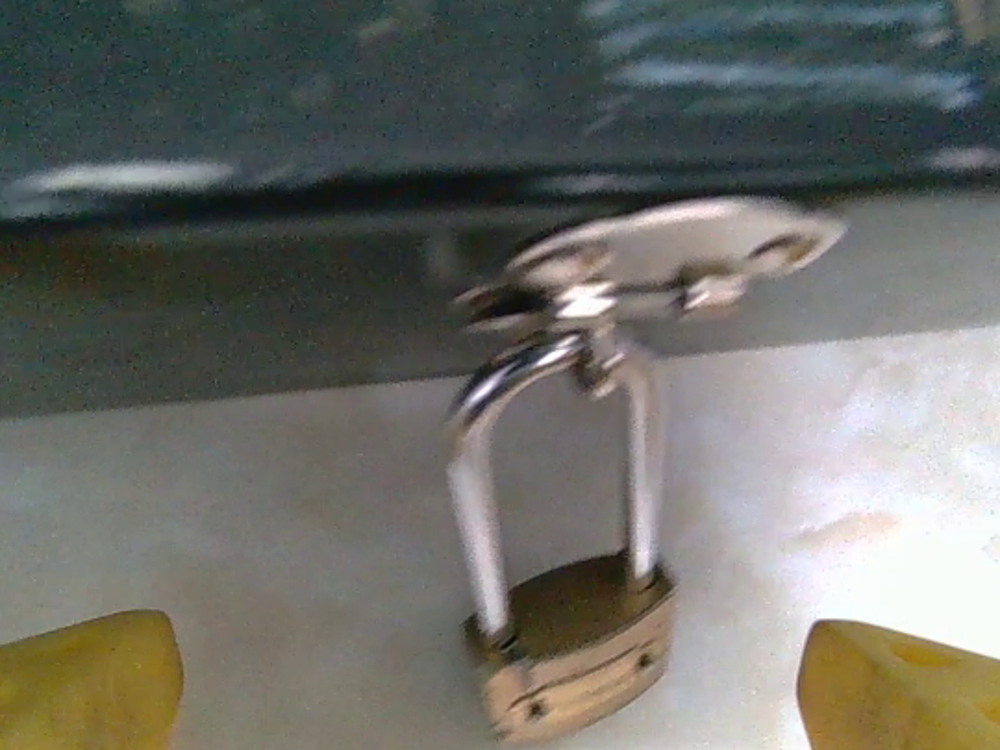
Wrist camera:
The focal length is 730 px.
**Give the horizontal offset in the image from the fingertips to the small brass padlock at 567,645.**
Approximately 10 mm right.

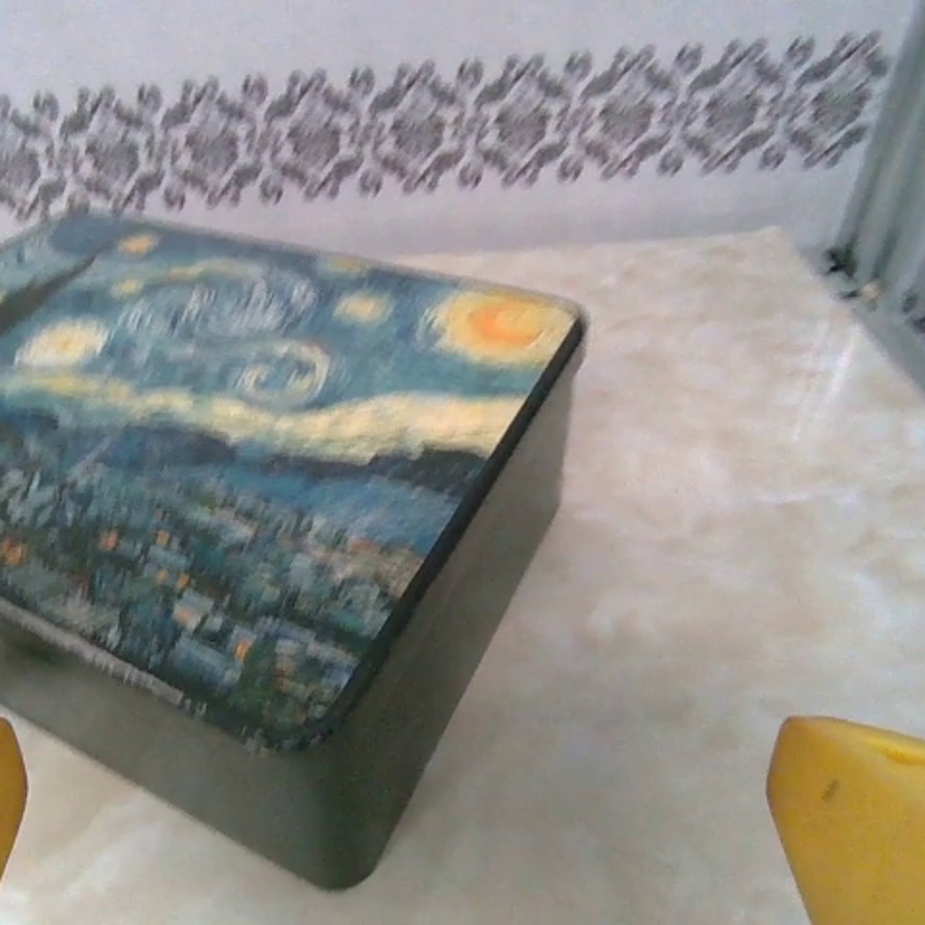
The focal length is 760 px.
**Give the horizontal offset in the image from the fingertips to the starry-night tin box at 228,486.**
Approximately 43 mm left.

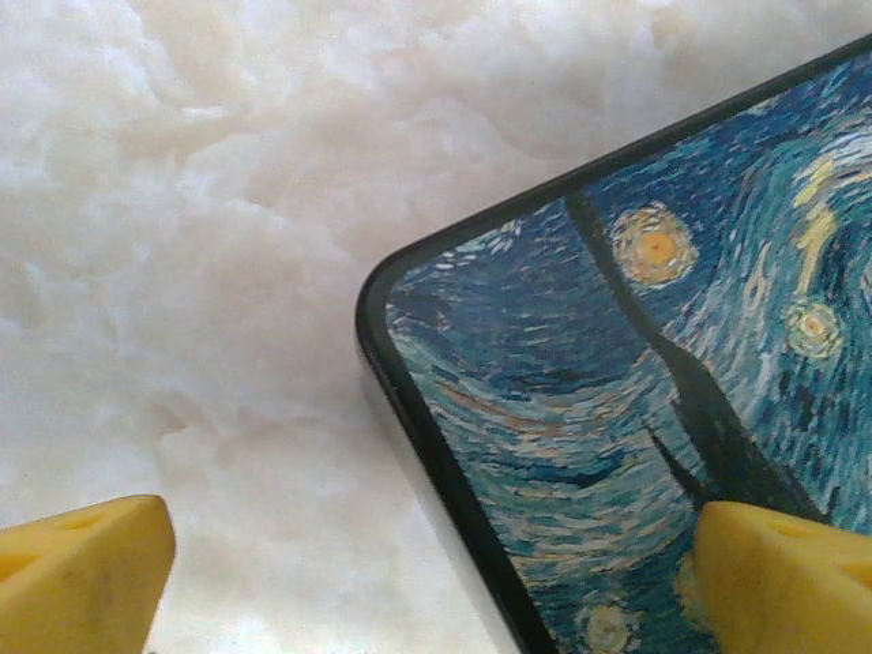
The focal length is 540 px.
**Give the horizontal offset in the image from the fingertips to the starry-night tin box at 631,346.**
Approximately 37 mm right.

